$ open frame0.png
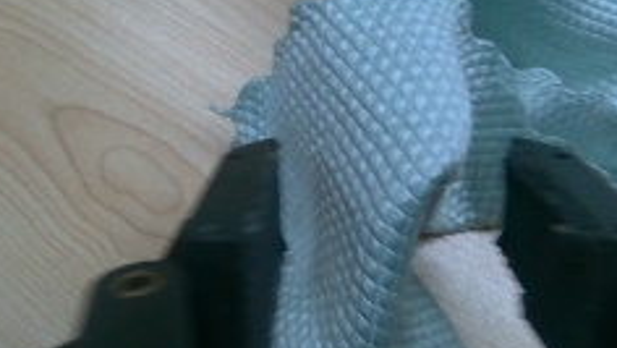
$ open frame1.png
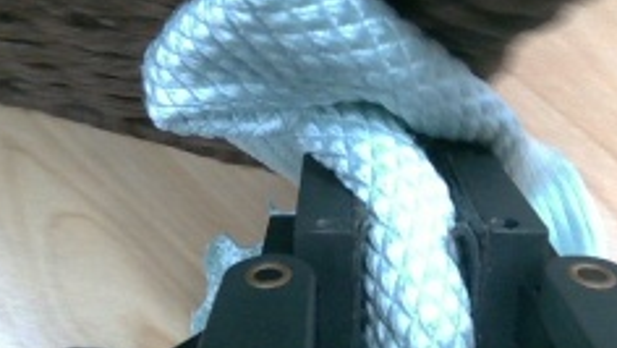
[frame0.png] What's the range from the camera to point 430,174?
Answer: 7.9cm.
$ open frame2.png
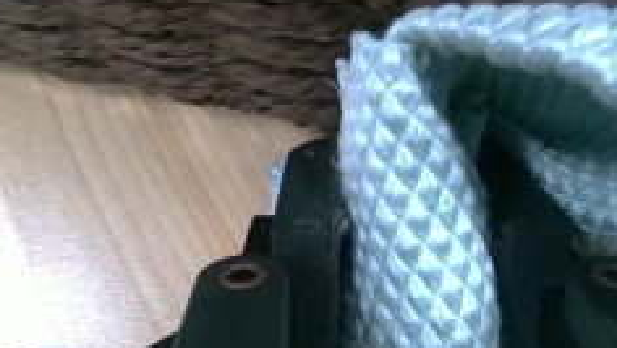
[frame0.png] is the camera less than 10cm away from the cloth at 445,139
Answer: Yes.
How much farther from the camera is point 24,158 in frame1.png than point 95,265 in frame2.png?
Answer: 4.9cm.
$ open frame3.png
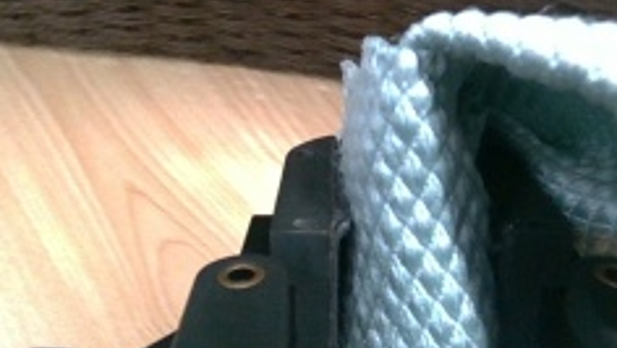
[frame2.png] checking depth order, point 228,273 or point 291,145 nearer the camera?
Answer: Point 228,273.
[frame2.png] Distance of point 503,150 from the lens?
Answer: 8.8cm.
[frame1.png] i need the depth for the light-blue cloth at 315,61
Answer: 7.6cm.
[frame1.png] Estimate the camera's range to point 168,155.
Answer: 17.3cm.
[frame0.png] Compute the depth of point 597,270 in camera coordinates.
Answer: 6.8cm.
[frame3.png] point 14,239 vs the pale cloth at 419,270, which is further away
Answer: Point 14,239.
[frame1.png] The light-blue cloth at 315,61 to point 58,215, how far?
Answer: 12.1cm.
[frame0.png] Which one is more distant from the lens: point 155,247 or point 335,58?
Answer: Point 155,247.
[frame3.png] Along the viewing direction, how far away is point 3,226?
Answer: 23.9cm.
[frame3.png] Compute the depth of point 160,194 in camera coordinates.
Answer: 24.3cm.
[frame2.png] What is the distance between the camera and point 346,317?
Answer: 7.9cm.
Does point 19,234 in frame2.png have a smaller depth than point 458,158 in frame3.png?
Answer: No.
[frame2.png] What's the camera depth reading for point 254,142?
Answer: 12.9cm.
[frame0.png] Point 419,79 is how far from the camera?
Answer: 8.3cm.
